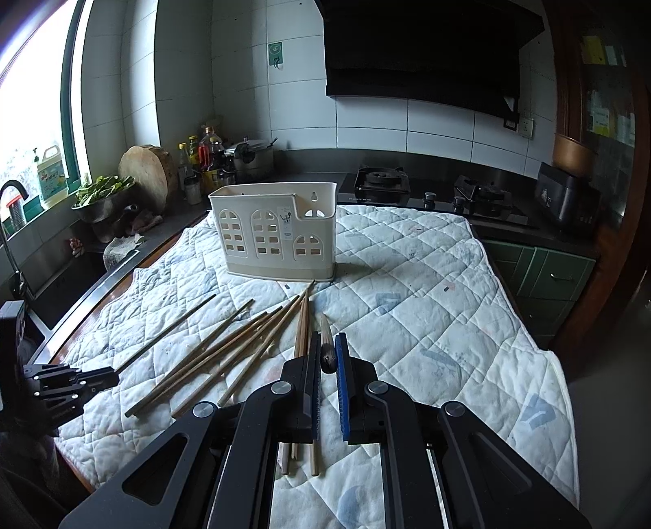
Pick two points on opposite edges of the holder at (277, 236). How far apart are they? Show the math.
Physical size ≈ 15.8 cm
Opposite edges: (273, 182), (273, 279)
Size in pixels = 279 − 182 = 97 px
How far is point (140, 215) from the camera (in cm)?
72.9
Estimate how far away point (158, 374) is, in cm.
24.9
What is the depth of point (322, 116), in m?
1.003
